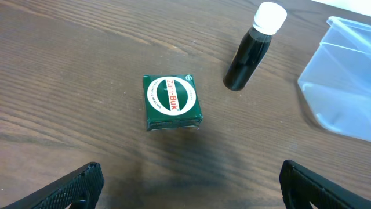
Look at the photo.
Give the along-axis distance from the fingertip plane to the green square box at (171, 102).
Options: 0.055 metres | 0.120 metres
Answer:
0.120 metres
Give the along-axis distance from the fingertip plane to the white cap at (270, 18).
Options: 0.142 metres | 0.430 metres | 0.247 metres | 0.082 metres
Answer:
0.142 metres
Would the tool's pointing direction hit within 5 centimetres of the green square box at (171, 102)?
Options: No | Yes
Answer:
Yes
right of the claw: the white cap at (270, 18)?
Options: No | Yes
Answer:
Yes
